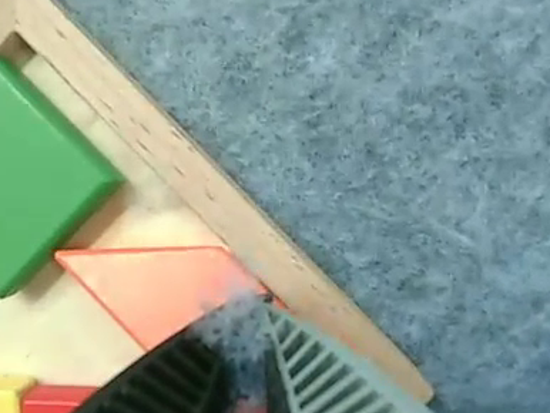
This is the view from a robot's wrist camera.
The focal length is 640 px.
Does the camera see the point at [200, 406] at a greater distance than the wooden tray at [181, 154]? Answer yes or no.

No

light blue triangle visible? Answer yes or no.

No

